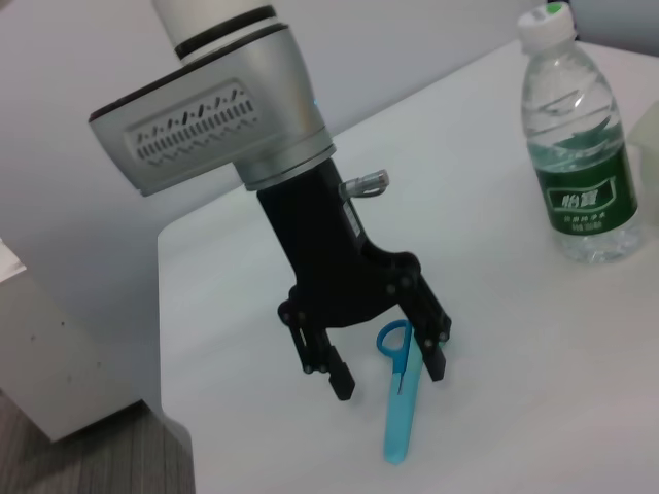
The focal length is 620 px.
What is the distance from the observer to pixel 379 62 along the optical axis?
2.773ft

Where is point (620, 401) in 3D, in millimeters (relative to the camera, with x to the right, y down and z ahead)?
(158, 86, 350)

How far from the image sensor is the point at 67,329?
1.514 meters

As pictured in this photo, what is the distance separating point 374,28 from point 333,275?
0.559 m

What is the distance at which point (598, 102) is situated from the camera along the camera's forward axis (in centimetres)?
38.9

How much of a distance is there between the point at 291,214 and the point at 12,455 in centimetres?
183.1

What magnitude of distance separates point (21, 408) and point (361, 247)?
5.010ft

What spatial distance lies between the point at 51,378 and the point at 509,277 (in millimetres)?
1413

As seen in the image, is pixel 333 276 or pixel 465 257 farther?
pixel 465 257

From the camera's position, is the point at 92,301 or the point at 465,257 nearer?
the point at 465,257

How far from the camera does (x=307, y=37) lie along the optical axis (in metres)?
0.807

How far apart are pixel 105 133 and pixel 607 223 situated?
319 mm

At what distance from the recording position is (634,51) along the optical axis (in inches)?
29.72

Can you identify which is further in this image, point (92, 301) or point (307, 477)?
point (92, 301)

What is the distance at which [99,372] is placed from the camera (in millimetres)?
1601

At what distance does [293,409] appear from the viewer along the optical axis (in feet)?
1.487

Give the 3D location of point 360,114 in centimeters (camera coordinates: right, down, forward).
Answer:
(3.4, -18.7, 87.5)

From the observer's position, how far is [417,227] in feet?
1.914

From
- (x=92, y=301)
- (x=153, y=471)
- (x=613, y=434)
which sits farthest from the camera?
(x=153, y=471)

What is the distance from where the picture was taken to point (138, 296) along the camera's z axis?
2.973ft

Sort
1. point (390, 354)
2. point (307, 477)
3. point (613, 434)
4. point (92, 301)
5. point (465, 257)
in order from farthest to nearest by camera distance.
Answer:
point (92, 301) > point (465, 257) > point (390, 354) > point (307, 477) > point (613, 434)

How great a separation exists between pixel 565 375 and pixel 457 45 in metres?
0.599

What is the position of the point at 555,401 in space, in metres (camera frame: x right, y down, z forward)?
(0.128, 0.090, 0.367)
